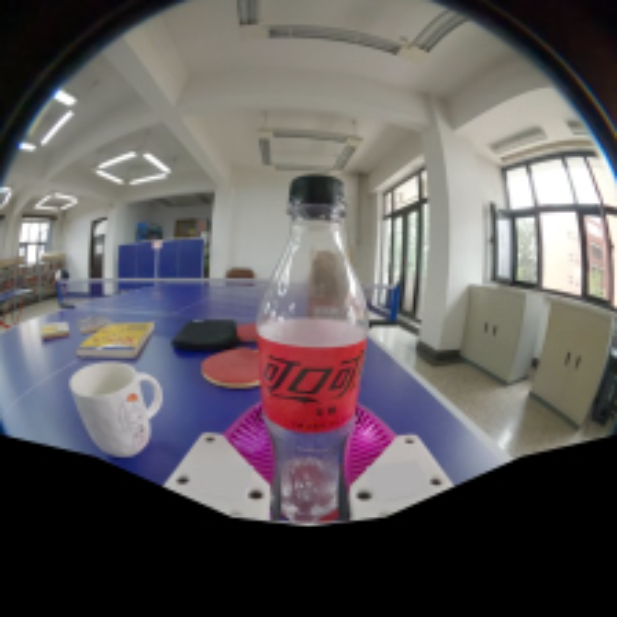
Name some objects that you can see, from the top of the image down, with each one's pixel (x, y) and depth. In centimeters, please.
- yellow book: [117, 340], 44.0 cm
- red table tennis paddle: [238, 367], 40.9 cm

